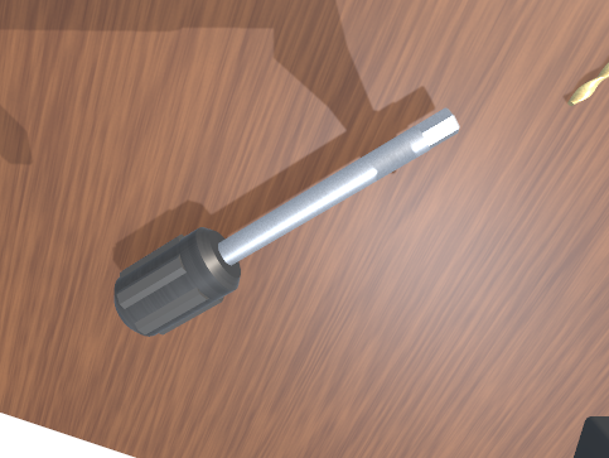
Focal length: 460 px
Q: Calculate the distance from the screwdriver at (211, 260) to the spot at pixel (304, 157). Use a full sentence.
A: The segment joining the screwdriver at (211, 260) and the spot at pixel (304, 157) has a length of 47 millimetres.
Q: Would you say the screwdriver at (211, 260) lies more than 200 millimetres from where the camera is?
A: nope
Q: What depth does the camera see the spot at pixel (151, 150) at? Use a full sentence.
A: Along the camera's viewing axis, the spot at pixel (151, 150) is 154 millimetres out.
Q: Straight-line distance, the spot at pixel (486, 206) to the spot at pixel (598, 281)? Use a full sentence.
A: The vector from the spot at pixel (486, 206) to the spot at pixel (598, 281) has a length of 52 millimetres.
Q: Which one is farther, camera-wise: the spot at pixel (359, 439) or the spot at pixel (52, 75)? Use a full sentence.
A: Of the spot at pixel (359, 439) and the spot at pixel (52, 75), the one sitting further away is the spot at pixel (359, 439).
